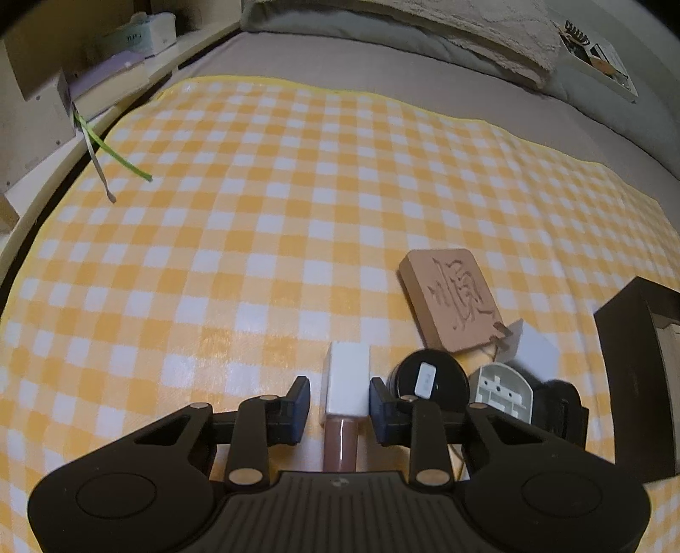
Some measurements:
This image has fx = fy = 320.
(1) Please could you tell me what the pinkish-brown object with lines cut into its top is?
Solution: A carved block
(2) How much farther from the viewer is point (489, 67) than point (538, 274)?
Solution: 26.3 centimeters
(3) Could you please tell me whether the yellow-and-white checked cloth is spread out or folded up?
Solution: Spread out
(4) In the actual world, point (538, 274) is how far from point (93, 135)?
Solution: 48.7 centimeters
(5) Which has the lower depth value, point (110, 339) or point (249, 149)?
Solution: point (110, 339)
(6) What's the camera depth reading for the yellow-checked cloth at (264, 221)?
Solution: 23.2 centimeters
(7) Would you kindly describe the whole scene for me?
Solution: A black gripper reaches over a yellow-and-white checked cloth, with a white-topped block between its fingers. To the right are a pinkish-brown carved block, a round black object, some small white and black items, and part of a dark box. Grey bedding lies behind the cloth, and a pale shelf with a few items on it is at the upper left.
